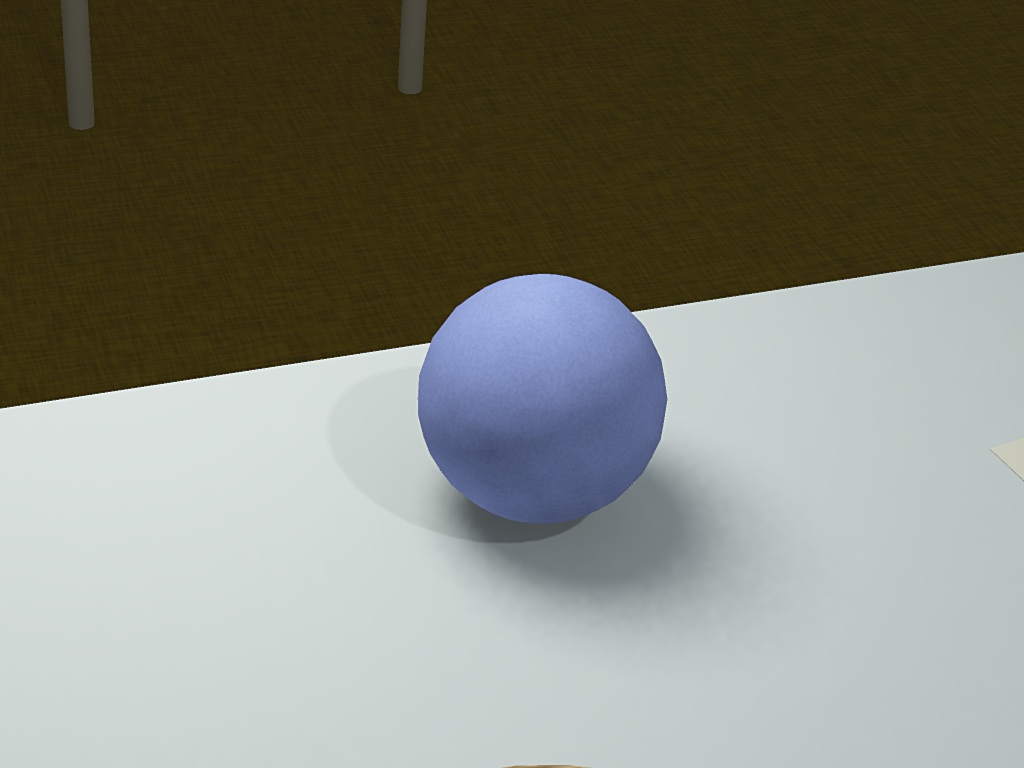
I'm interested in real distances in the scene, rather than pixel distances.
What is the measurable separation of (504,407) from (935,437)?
0.13 m

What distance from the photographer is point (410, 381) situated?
0.51m

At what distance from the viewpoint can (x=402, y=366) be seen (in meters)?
0.51

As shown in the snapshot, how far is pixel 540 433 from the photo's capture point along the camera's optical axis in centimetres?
43.4

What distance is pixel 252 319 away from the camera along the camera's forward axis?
1.98 metres

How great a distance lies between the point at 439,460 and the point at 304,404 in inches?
2.32

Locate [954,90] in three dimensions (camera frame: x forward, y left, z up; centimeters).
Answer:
(245.3, -53.7, 35.6)

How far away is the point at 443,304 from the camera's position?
2022mm

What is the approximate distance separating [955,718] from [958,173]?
193.9 centimetres

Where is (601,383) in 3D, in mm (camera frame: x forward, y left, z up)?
(436, -19, 0)

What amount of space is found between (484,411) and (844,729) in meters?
0.10

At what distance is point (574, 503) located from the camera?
0.45m

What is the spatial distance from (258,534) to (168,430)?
1.69 inches

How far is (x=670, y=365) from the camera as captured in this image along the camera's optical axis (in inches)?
20.56

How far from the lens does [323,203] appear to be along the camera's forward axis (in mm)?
2150

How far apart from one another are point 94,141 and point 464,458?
1.85 m

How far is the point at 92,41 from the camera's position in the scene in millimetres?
2385

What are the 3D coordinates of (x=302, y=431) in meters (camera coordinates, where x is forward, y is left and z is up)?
(0.490, 0.051, -0.012)
